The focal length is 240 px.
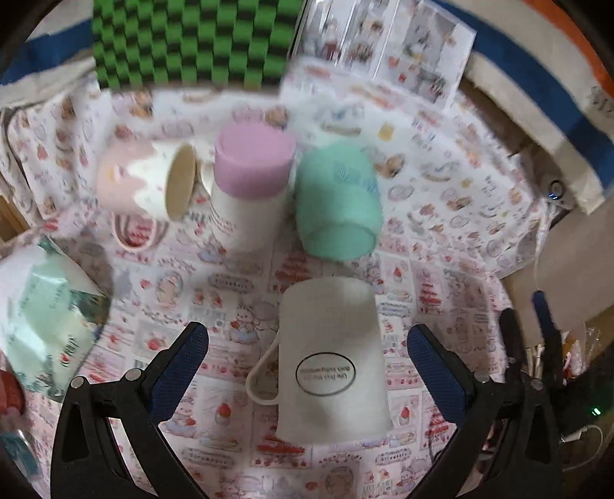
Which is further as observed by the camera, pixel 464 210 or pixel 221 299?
pixel 464 210

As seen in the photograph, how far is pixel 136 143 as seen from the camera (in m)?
0.168

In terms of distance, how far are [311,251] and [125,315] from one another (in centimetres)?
19.7

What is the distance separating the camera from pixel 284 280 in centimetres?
23.5

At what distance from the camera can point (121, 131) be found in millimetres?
168

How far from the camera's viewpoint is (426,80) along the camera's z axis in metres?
0.219

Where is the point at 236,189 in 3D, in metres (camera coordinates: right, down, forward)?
(-0.054, -0.052, 0.172)

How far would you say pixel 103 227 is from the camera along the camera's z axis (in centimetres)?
20.2

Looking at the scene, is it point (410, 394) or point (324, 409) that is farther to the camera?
point (410, 394)

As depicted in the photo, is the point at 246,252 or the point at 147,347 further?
the point at 246,252

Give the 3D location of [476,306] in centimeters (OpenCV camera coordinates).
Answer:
(26.4, 7.7, 29.1)

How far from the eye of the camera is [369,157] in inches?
8.98

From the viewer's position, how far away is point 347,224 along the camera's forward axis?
0.641ft

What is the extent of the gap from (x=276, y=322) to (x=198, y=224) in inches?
5.32

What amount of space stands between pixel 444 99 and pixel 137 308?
45.3 centimetres

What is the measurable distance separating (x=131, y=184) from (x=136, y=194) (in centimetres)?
1.1

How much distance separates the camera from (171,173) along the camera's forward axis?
17.6cm

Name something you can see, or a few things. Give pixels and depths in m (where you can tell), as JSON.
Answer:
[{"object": "mint tissue pack", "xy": [42, 319]}, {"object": "mint mug", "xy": [335, 207], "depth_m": 0.194}, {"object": "white mug", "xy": [330, 357], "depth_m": 0.133}, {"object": "pink-and-white mug", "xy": [250, 184], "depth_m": 0.169}, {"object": "pale pink mug", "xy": [142, 184], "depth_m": 0.166}]
